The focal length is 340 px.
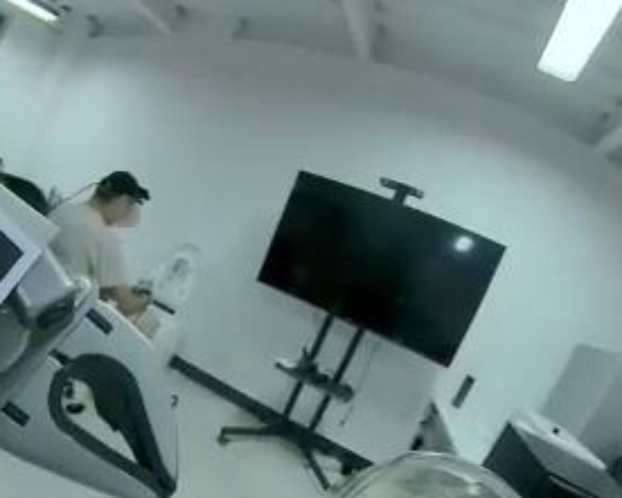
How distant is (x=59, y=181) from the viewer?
4796 millimetres

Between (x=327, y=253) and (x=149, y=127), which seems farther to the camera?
(x=149, y=127)

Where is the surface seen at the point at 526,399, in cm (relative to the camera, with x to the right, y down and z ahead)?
(220.3, 137.3, 288.7)

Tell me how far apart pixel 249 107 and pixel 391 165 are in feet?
5.969

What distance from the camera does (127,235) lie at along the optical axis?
4254mm

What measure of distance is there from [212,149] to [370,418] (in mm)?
3572

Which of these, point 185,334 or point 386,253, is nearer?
point 386,253

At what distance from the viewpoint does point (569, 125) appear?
3266 millimetres

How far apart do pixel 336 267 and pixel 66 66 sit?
622.9 centimetres

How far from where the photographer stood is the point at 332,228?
2.924m

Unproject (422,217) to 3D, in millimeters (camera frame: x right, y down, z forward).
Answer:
(883, -271, 2745)

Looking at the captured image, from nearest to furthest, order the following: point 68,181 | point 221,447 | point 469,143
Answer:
point 221,447
point 469,143
point 68,181

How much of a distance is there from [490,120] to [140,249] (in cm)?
428.4

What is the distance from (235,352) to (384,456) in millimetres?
2010

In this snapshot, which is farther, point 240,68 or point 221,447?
point 240,68

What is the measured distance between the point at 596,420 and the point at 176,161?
5116 mm

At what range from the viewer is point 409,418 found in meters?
3.083

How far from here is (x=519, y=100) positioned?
11.222 feet

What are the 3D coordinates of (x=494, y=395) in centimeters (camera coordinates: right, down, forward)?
(187.0, 135.1, 296.1)

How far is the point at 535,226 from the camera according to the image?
10.437ft

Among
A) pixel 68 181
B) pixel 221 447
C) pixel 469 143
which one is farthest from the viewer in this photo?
pixel 68 181

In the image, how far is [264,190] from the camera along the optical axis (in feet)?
12.718

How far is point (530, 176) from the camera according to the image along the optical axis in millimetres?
3275
